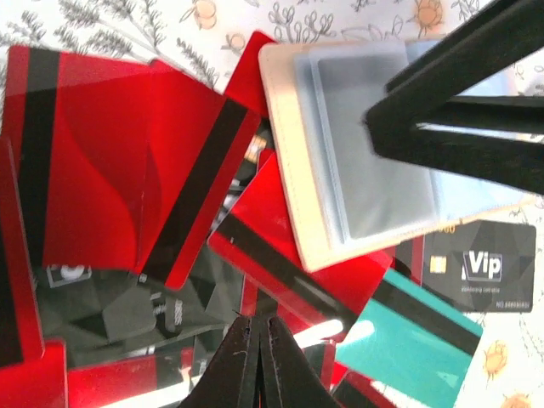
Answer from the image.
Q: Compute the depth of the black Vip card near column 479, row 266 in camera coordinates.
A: 8.6 inches
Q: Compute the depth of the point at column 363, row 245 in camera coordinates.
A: 7.0 inches
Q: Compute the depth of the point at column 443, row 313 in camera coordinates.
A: 8.1 inches
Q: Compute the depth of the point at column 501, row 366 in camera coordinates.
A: 8.8 inches
